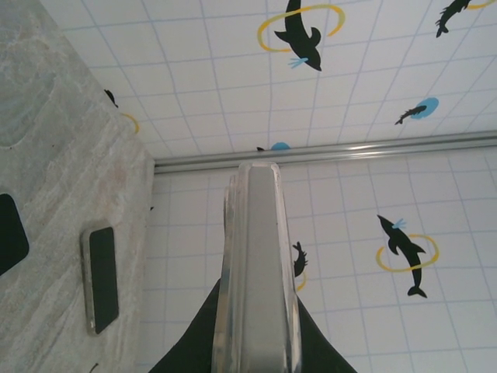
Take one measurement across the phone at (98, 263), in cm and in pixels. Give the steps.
Physical size: about 14.8 cm
Edges: (96, 227), (103, 329)
Apparent size = sqrt((103 - 96)^2 + (329 - 227)^2) = 102 px
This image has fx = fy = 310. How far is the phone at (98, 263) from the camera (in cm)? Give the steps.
Depth = focal length * physical size / apparent size = 310 * 14.8 / 102 = 45.0 cm
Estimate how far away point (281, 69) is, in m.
0.524
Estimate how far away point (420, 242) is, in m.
0.667
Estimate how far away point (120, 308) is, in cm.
50.8
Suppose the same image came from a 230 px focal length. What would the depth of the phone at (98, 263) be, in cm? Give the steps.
Depth = focal length * physical size / apparent size = 230 * 14.8 / 102 = 33.4 cm
